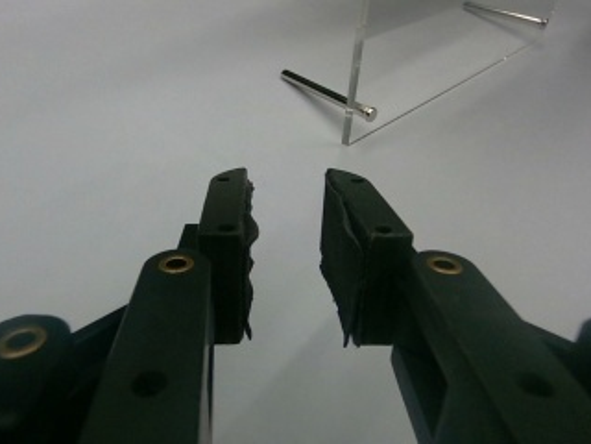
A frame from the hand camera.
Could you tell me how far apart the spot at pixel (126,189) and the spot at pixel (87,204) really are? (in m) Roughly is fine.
about 0.02 m
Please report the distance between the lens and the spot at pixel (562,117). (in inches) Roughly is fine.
about 11 in
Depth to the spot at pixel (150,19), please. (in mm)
about 280 mm
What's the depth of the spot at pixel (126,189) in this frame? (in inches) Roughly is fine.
about 7 in
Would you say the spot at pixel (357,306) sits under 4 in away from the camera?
yep
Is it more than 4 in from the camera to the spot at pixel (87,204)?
yep
